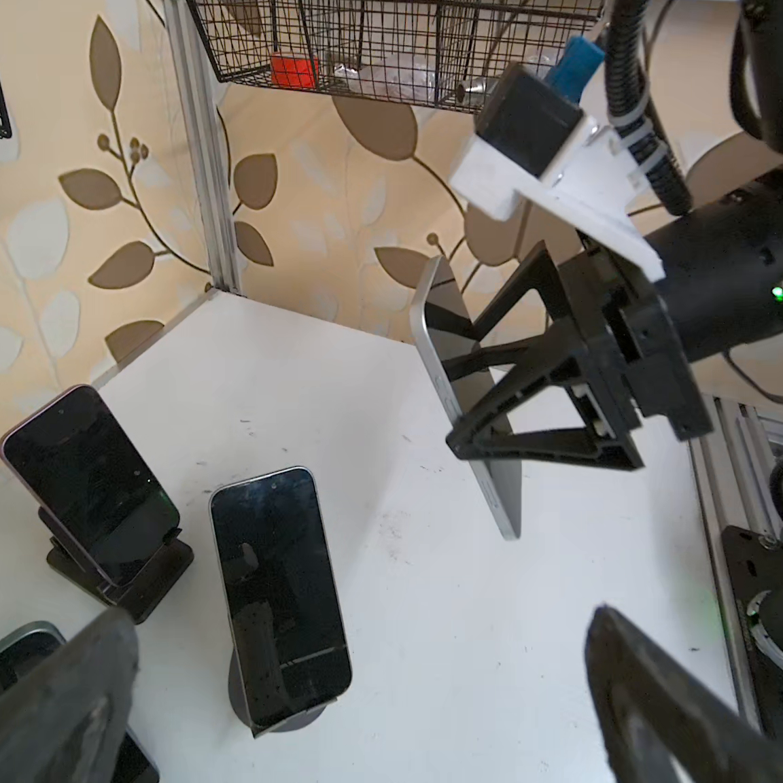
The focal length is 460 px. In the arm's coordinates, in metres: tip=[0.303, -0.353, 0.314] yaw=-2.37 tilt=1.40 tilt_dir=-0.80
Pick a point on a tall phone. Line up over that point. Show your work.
Tall phone: at (276, 574)
Going straight down, the gripper lands: below the picture
Gap right in the picture ≈ -0.052 m
Gap up in the picture ≈ 0.123 m
Picture right, in the arm's axes = (cos(yaw), sin(yaw)) = (cos(-2.37), sin(-2.37)) = (-0.717, -0.697)
Picture up, in the arm's axes = (-sin(yaw), cos(yaw)) = (0.697, -0.717)
Move = gap right × picture right + gap up × picture up = -0.052 × (-0.717, -0.697) + 0.123 × (0.697, -0.717) = (0.123, -0.052) m
Target = tip + move = (0.303, -0.353) + (0.123, -0.052) = (0.426, -0.405) m
Distance to move = √(0.123² + (-0.052)²) = 0.134 m
Lined up to begin with (within 0.02 m)? 0.134 ≥ 0.02, so no
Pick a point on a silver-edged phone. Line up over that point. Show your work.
Silver-edged phone: at (499, 489)
Going straight down, the gripper lands: below the picture
Gap right in the picture ≈ 0.074 m
Gap up in the picture ≈ 0.112 m
Picture right, in the arm's axes = (cos(yaw), sin(yaw)) = (cos(-2.37), sin(-2.37)) = (-0.717, -0.697)
Picture up, in the arm's axes = (-sin(yaw), cos(yaw)) = (0.697, -0.717)
Move = gap right × picture right + gap up × picture up = 0.074 × (-0.717, -0.697) + 0.112 × (0.697, -0.717) = (0.025, -0.132) m
Target = tip + move = (0.303, -0.353) + (0.025, -0.132) = (0.328, -0.485) m
Distance to move = √(0.025² + (-0.132)²) = 0.134 m
Lined up to begin with (within 0.02 m)? 0.134 ≥ 0.02, so no
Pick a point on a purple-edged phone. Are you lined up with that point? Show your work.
Purple-edged phone: at (90, 482)
Going straight down, the gripper lands: below the picture
Gap right in the picture ≈ -0.200 m
Gap up in the picture ≈ 0.183 m
Picture right, in the arm's axes = (cos(yaw), sin(yaw)) = (cos(-2.37), sin(-2.37)) = (-0.717, -0.697)
Picture up, in the arm's axes = (-sin(yaw), cos(yaw)) = (0.697, -0.717)
Move = gap right × picture right + gap up × picture up = -0.200 × (-0.717, -0.697) + 0.183 × (0.697, -0.717) = (0.271, 0.008) m
Target = tip + move = (0.303, -0.353) + (0.271, 0.008) = (0.574, -0.345) m
Distance to move = √(0.271² + 0.008²) = 0.271 m
Lined up (within 0.02 m)? 0.271 ≥ 0.02, so no
